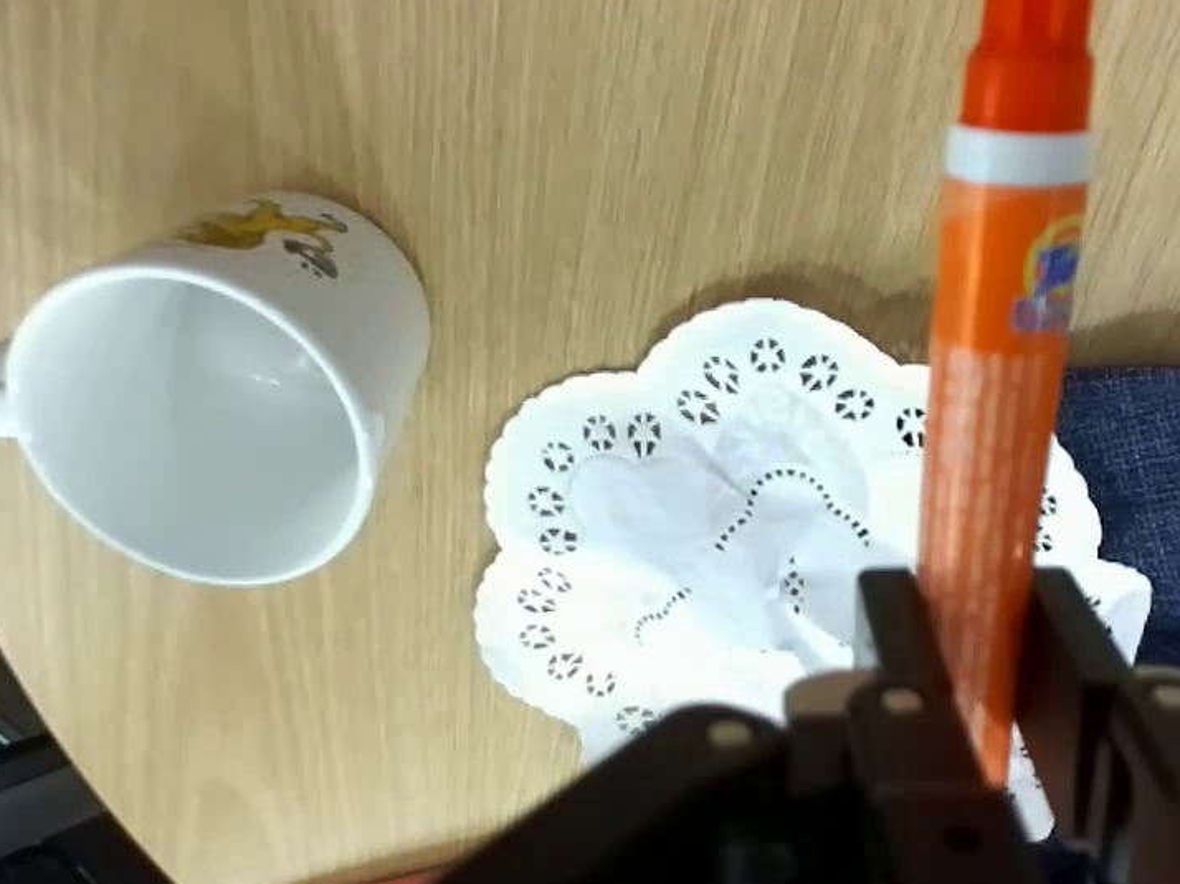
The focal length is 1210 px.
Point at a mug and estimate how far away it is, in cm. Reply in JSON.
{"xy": [214, 395], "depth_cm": 38.5}
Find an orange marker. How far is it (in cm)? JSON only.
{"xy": [1010, 306], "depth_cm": 14.7}
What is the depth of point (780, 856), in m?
0.120
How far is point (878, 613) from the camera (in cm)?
15.3
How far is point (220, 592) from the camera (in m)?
0.456
